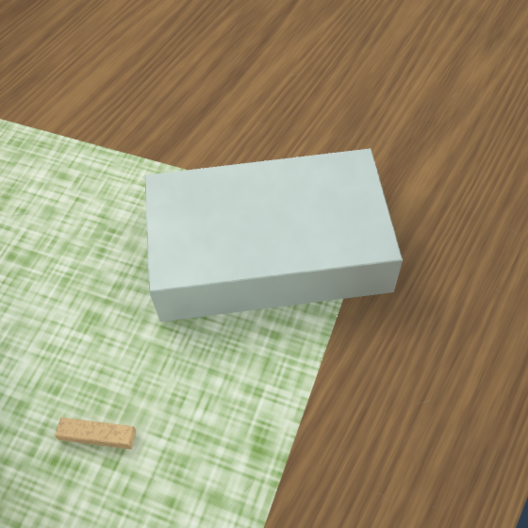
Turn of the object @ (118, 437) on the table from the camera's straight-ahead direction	79°
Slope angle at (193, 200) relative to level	0°
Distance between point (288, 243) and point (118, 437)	182 mm
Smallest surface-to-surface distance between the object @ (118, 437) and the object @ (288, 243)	86 mm
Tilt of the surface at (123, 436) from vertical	89°
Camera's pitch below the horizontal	58°
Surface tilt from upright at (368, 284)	0°
